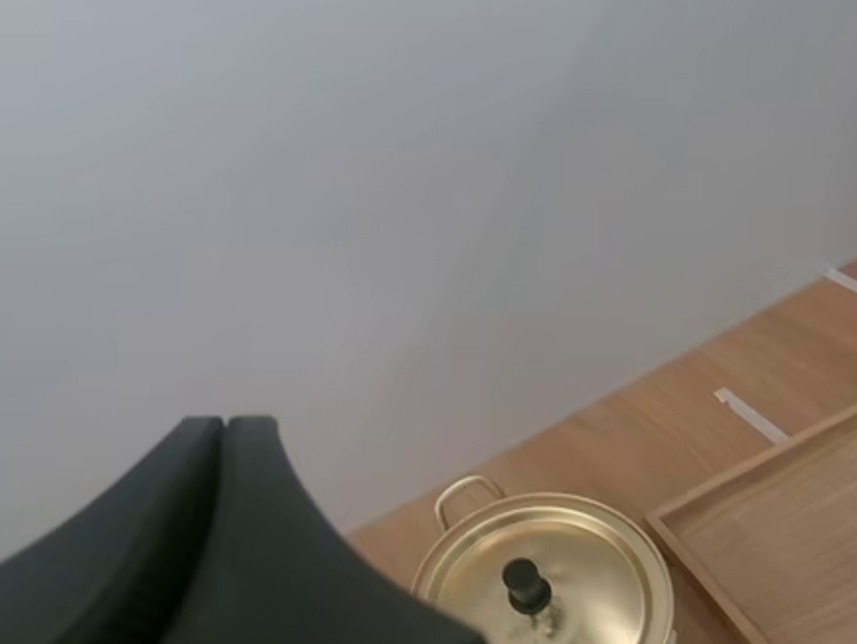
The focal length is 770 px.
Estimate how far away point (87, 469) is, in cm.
60.7
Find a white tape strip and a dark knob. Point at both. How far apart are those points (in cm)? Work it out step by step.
White tape strip: at (727, 396), depth ≈ 64.2 cm
Dark knob: at (530, 589), depth ≈ 47.0 cm
Difference across the image ≈ 23.3 cm
Depth difference = 64.2 - 47.0 = 17.2 cm
Total distance = sqrt(difference across the image^2 + depth difference^2) = sqrt(23.3^2 + 17.2^2) = 29.0 cm
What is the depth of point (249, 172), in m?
0.533
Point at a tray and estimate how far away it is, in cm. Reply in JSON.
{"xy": [810, 544], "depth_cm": 50.5}
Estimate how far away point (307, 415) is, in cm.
63.7
